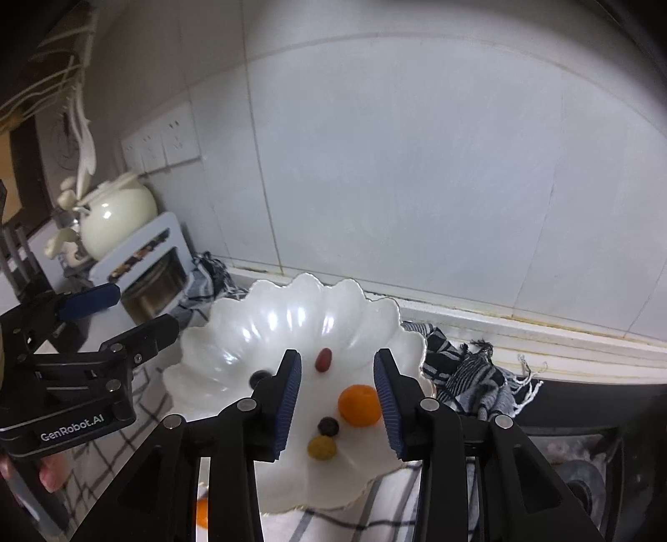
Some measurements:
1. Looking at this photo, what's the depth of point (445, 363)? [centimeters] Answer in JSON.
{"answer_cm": 28}
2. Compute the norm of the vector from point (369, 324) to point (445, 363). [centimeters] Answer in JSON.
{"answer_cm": 11}
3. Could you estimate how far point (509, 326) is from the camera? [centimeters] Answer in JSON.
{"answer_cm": 28}
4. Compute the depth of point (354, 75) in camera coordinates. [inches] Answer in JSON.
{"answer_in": 7}
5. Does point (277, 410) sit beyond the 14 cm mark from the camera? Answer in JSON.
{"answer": false}
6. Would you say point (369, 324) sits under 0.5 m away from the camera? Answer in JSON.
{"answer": true}
